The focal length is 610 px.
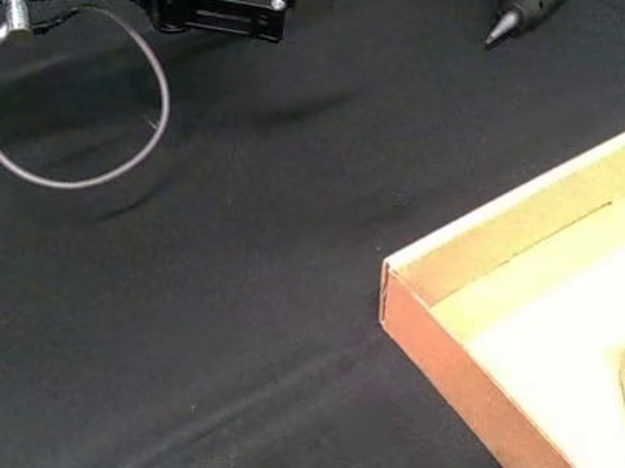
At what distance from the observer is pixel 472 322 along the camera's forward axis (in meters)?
0.251

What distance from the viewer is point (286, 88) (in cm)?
36.7

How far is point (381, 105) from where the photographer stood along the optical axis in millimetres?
354

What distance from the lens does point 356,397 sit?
0.230 metres

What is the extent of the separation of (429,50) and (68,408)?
296 mm

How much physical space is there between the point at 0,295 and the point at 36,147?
0.102 m

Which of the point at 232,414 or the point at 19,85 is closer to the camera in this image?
the point at 232,414

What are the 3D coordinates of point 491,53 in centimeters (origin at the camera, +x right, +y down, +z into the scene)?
(10.9, -11.0, 38.7)

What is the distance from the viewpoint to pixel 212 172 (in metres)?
0.319

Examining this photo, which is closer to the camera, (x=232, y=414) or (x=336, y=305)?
(x=232, y=414)

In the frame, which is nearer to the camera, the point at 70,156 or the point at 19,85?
the point at 70,156

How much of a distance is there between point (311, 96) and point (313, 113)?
1.6 cm

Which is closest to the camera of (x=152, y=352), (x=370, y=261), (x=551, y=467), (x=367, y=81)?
(x=551, y=467)

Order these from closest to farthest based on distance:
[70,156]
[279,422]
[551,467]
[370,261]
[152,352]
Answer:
[551,467] < [279,422] < [152,352] < [370,261] < [70,156]

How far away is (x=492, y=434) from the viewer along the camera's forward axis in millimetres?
208

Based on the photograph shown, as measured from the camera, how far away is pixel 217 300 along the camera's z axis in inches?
10.34

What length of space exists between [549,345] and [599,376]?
21mm

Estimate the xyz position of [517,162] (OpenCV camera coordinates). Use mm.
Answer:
(105, -36, 319)

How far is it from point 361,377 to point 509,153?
15.6 centimetres

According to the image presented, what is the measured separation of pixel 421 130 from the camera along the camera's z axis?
33.8 centimetres

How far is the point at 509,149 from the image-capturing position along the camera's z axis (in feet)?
1.071

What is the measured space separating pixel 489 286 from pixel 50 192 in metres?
0.221

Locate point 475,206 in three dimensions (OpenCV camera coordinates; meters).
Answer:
(0.078, -0.013, 0.299)
